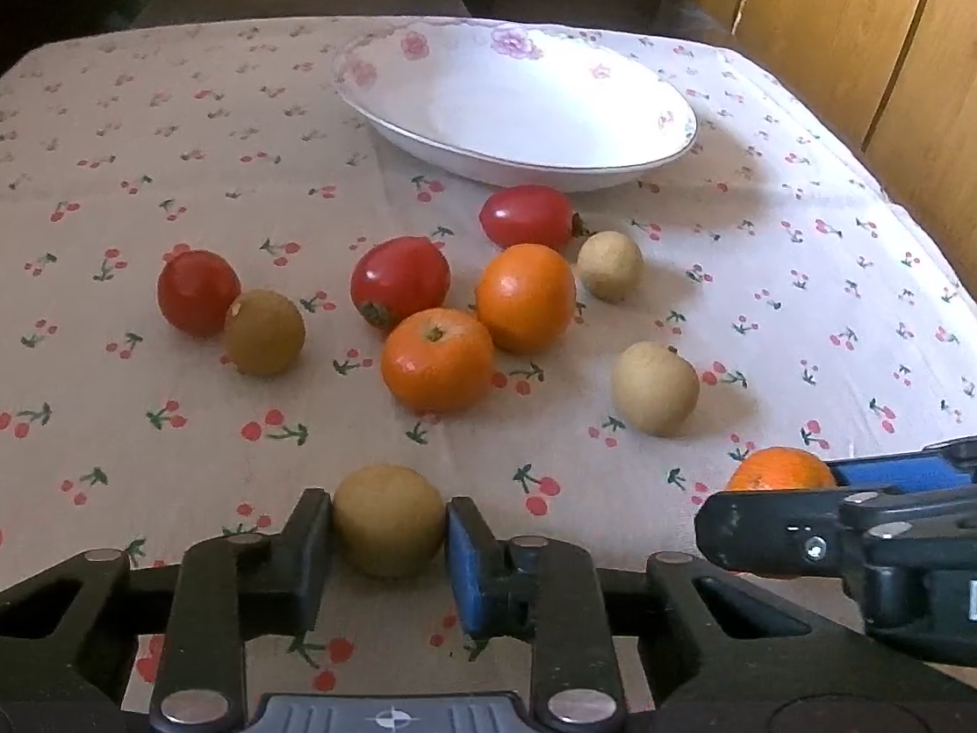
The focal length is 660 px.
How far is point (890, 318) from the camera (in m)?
0.252
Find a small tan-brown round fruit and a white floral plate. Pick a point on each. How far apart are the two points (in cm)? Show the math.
Small tan-brown round fruit: pixel (391, 518), depth ~ 14.5 cm
White floral plate: pixel (493, 102), depth ~ 34.2 cm
Offset across the image ~ 18.7 cm
Depth offset = 34.2 - 14.5 = 19.7 cm
Straight-line distance = sqrt(offset across the image**2 + depth offset**2) = sqrt(18.7**2 + 19.7**2) = 27.2 cm
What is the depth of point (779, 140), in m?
0.361
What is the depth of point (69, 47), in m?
0.406
